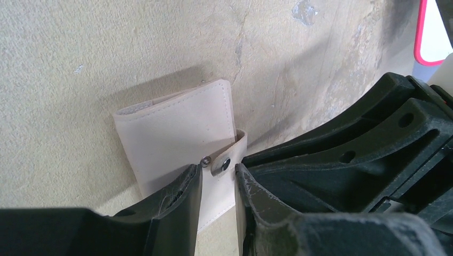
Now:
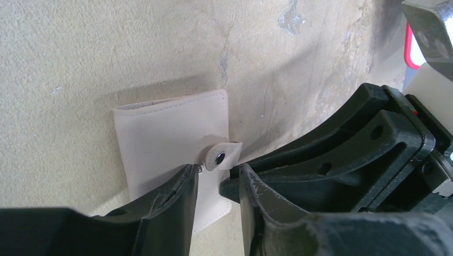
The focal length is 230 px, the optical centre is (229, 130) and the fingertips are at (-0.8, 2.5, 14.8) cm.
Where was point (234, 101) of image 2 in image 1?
[246, 89]
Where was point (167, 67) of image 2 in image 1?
[184, 51]
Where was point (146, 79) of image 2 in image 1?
[163, 62]
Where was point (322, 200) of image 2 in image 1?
[341, 189]
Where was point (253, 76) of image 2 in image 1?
[266, 65]
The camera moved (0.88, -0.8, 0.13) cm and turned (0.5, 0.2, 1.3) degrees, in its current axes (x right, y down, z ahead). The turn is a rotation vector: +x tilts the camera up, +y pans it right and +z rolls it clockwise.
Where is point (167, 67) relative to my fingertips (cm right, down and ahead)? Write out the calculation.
Match in image 1: (184, 51)
Lens distortion: small
Without the rotation = (184, 51) rotated by (-0.5, -0.2, -1.3) degrees = (182, 54)
Disparity in x = 182 − 167 = 15 px
Pixels from centre = 182 − 229 = -47 px
Depth = (focal length × move right − pixels from centre × move ahead) / disparity = (230 × 0.88 − (-47) × 0.13) / 15 = (202.4 − (-6.11)) / 15 = 208.51 / 15 = 13.9 cm
Right of the camera = (x − centre x) × depth / focal length = (167 − 229) × 13.9 / 230 = -3.7 cm
Down from the camera = (y − centre y) × depth / focal length = (67 − 130) × 13.9 / 230 = -3.8 cm
Offset = (right, down, depth) − fingertips = (-3.7, -3.8, 13.9) − (-0.8, 2.5, 14.8) = (-2.9, -6.3, -0.9) cm
Between the fingers? no
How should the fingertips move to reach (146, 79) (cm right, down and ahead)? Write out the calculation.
Match in image 1: (163, 62)
Lens distortion: small
Without the rotation = (163, 62) rotated by (-0.5, -0.2, -1.3) degrees = (161, 66)
Disparity in x = 161 − 146 = 15 px
Pixels from centre = 161 − 229 = -68 px
Depth = (focal length × move right − pixels from centre × move ahead) / disparity = (230 × 0.88 − (-68) × 0.13) / 15 = (202.4 − (-8.84)) / 15 = 211.24 / 15 = 14.1 cm
Right of the camera = (x − centre x) × depth / focal length = (146 − 229) × 14.1 / 230 = -5.1 cm
Down from the camera = (y − centre y) × depth / focal length = (79 − 130) × 14.1 / 230 = -3.1 cm
Offset = (right, down, depth) − fingertips = (-5.1, -3.1, 14.1) − (-0.8, 2.5, 14.8) = (-4.3, -5.6, -0.7) cm
Between the fingers? no
